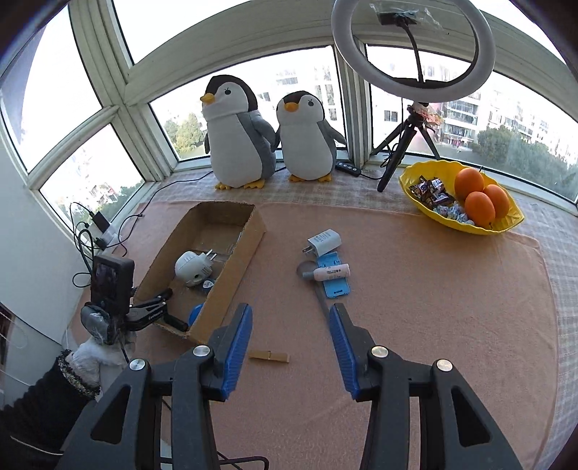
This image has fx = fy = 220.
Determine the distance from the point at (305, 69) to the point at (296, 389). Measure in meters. Looks like 0.621 m.
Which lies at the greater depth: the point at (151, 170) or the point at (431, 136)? It's the point at (151, 170).
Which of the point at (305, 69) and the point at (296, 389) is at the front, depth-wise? The point at (296, 389) is in front.
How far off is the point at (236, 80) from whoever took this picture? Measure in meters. Its depth is about 0.388 m.
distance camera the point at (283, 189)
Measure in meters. It's 0.522 m away.
